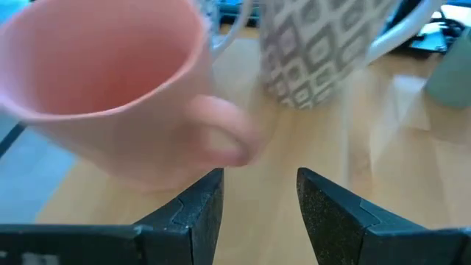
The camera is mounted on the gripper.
Is the mug near 319,32's pixel column index in the image lower than the handle near 408,28's?
Yes

Coming at the handle near 408,28 from the same side as the mug near 319,32: is that the right or left in the camera image?
Left

